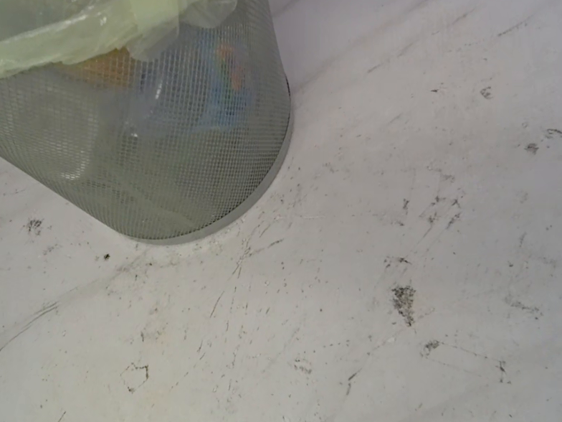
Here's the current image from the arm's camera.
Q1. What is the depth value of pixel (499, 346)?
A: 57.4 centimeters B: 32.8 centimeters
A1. B

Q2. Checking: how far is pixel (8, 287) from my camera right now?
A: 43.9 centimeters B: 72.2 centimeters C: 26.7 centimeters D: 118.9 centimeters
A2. A

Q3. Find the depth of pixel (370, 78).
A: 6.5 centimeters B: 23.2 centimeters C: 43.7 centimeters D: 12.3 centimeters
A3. C

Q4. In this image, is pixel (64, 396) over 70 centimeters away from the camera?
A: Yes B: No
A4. B

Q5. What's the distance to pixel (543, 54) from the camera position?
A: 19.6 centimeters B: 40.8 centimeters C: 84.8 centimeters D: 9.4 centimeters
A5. B

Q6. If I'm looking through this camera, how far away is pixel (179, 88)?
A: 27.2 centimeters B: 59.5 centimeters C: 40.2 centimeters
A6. A

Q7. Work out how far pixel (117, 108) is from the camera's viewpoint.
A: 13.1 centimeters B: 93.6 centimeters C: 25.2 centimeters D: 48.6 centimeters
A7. C

